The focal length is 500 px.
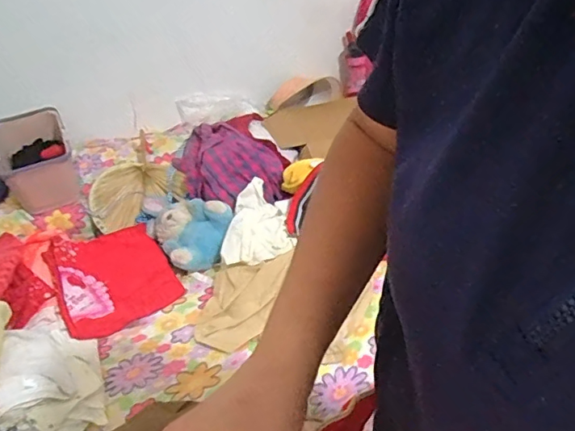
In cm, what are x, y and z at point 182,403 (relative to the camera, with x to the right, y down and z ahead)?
(-20.8, 37.5, 101.3)

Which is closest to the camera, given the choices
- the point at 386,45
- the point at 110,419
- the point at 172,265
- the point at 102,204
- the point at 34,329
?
the point at 386,45

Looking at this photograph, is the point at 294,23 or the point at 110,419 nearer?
the point at 110,419

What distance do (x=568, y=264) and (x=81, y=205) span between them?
143.1 cm

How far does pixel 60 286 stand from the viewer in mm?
1240

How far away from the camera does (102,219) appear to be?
146.7cm

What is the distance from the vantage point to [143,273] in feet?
4.348

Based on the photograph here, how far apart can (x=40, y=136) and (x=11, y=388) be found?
2.843 ft

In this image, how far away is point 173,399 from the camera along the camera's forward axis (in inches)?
40.72

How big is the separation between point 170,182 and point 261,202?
307mm

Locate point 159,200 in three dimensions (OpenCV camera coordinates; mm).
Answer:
(-360, -42, 1433)

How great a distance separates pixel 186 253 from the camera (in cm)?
128.7

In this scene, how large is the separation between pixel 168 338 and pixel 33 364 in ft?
0.908

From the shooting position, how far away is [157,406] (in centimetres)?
101.3

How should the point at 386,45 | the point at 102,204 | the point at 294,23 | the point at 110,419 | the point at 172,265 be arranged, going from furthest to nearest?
the point at 294,23 > the point at 102,204 > the point at 172,265 > the point at 110,419 > the point at 386,45

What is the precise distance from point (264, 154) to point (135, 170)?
403mm

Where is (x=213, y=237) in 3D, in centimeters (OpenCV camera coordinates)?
(-19.0, 5.7, 130.2)

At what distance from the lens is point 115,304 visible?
49.69 inches

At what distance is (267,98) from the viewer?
5.995ft

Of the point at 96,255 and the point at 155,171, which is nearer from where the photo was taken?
the point at 96,255

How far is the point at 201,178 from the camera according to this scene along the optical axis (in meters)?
1.468

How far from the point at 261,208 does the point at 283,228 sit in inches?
4.07

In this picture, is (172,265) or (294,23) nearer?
(172,265)
